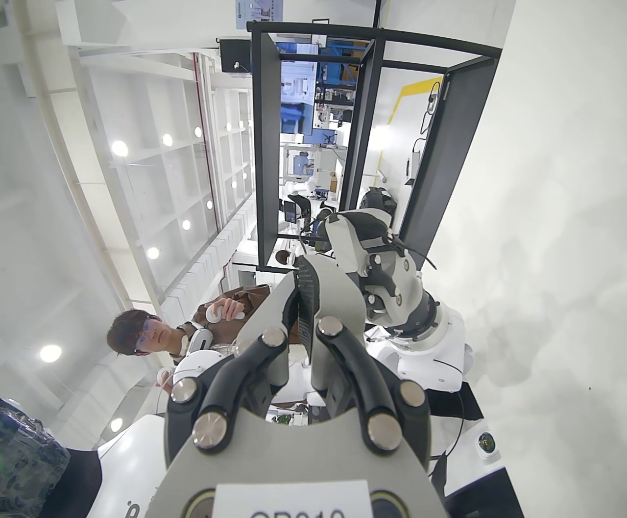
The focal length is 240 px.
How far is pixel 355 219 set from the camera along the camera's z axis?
0.625ft

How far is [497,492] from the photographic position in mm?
463

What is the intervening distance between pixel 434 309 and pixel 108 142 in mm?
3748

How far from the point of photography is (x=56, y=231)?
2.240 m

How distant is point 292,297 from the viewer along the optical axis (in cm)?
10.5

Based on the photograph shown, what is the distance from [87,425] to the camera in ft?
8.286

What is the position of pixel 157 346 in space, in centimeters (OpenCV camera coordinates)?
(-60.1, 37.5, 90.5)

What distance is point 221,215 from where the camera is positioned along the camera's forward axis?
4.849m

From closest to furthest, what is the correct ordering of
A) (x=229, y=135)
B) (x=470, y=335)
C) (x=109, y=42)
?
1. (x=470, y=335)
2. (x=109, y=42)
3. (x=229, y=135)

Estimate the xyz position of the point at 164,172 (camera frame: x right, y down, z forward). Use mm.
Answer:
(-2269, -1206, 3594)

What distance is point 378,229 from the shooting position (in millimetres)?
197

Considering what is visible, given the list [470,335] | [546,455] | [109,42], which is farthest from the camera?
[109,42]

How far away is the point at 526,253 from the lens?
27.8 cm

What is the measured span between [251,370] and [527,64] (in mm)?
455

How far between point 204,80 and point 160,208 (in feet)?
7.637

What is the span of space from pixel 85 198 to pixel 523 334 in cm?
366.2

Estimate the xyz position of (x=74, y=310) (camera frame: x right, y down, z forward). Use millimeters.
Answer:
(-2650, 672, 2485)

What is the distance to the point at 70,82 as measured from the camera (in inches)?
81.03

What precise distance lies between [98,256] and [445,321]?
3666mm

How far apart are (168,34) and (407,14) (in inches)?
107.57

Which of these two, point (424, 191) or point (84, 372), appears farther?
point (84, 372)

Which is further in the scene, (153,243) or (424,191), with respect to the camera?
(153,243)

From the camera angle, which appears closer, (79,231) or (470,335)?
(470,335)
